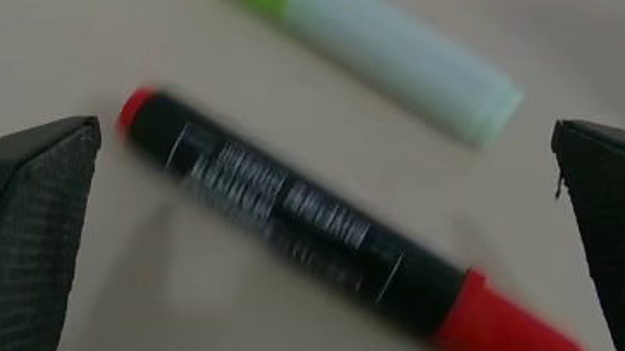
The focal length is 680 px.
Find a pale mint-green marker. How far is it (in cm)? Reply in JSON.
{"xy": [327, 11], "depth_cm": 17.6}
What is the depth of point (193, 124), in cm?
14.2
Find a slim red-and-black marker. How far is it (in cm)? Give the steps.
Position in the image: (443, 303)
Edges: (334, 286), (373, 219)
Apparent span = √((373 - 334)² + (286 - 219)²) = 78 px
Physical span ≈ 1.5 cm
Distance = focal length × physical span / apparent span = 680 × 1.5 / 78 = 13.1 cm
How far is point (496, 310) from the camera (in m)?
0.13
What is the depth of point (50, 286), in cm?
8.1
